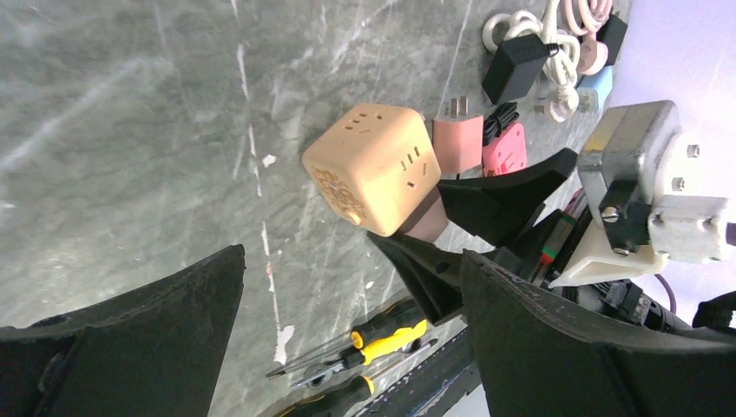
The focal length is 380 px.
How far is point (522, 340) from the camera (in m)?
0.089
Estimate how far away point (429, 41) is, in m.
0.278
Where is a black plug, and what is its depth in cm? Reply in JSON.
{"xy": [522, 54], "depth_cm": 29.0}
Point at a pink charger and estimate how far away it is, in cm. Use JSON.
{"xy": [504, 152], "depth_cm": 36.8}
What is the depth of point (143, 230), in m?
0.183
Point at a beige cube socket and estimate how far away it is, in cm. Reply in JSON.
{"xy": [371, 165], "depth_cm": 19.8}
